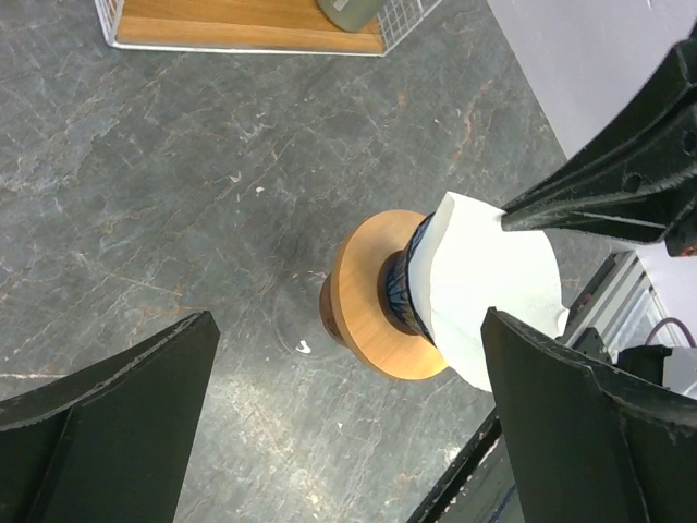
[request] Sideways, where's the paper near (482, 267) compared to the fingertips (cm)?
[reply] 7.2 to the right
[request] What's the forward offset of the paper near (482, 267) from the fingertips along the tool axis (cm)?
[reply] 7.8
